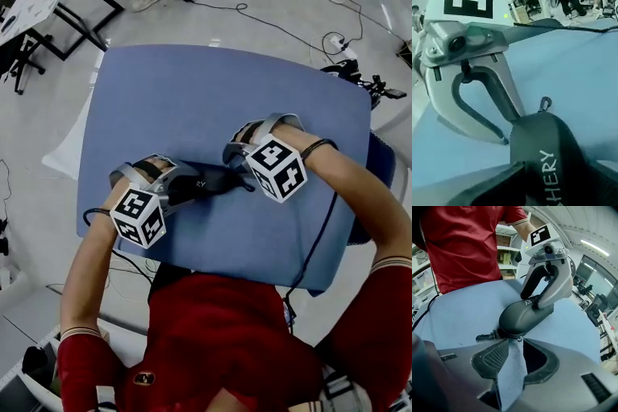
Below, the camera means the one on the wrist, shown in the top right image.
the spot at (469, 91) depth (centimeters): 40.0
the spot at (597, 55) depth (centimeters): 26.3
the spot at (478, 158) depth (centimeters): 22.9
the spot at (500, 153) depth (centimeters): 21.7
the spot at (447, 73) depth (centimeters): 14.8
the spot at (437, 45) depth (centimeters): 13.6
